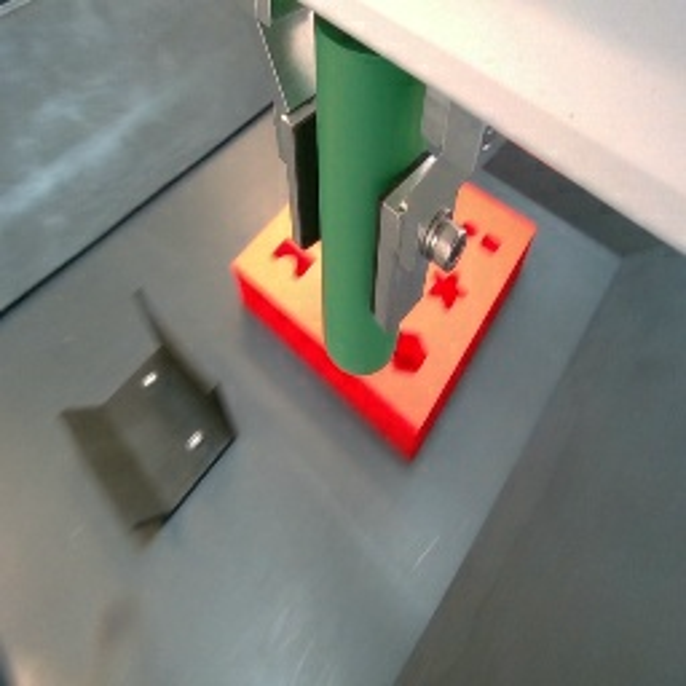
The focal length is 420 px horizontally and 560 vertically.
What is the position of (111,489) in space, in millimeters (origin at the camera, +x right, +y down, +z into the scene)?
(-186, 91, 345)

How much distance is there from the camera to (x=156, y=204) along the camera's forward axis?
545 millimetres

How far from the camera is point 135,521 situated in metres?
0.34

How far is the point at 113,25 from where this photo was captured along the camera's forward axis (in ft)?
1.73

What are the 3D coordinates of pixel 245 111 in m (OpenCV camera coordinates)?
(-0.131, -0.253, 0.607)

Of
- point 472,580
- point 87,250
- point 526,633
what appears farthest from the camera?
point 87,250

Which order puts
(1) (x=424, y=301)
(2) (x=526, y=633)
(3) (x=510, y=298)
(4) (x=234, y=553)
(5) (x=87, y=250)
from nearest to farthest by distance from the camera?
1. (2) (x=526, y=633)
2. (4) (x=234, y=553)
3. (1) (x=424, y=301)
4. (3) (x=510, y=298)
5. (5) (x=87, y=250)

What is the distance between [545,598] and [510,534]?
0.182 feet

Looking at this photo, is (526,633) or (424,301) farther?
(424,301)

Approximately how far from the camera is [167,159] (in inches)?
21.83

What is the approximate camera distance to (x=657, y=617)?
0.748 feet

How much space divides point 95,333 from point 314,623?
1.084 feet

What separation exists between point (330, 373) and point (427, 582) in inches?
6.39

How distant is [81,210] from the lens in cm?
50.7

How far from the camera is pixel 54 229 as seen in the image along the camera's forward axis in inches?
19.45

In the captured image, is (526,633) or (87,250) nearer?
(526,633)

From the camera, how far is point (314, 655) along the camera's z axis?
1.051ft

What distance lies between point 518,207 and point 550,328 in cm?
14.0

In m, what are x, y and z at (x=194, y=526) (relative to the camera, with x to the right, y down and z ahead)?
(-0.123, 0.121, 0.365)

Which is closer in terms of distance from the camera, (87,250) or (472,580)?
(472,580)

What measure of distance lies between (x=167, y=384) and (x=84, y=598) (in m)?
0.15

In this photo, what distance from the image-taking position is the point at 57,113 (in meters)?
0.50

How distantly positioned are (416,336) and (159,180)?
0.38 metres
